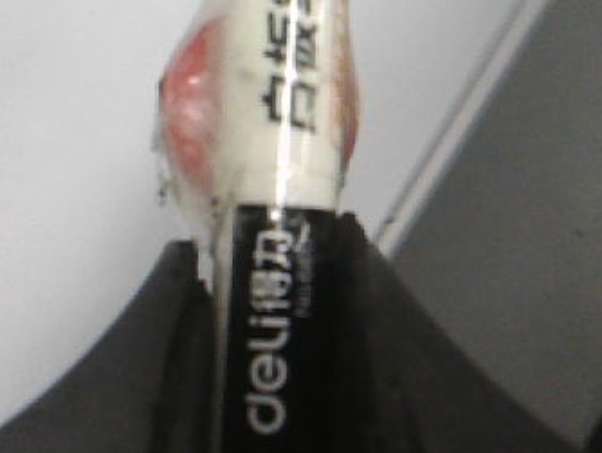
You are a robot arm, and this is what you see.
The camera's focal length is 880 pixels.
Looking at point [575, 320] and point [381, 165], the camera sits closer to point [381, 165].
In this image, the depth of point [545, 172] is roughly 104.8 cm.
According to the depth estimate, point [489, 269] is 105.7 cm from the camera.
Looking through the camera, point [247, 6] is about 11.3 cm away.
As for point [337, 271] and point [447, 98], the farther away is point [447, 98].
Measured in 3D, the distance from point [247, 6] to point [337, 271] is 3.6 cm.
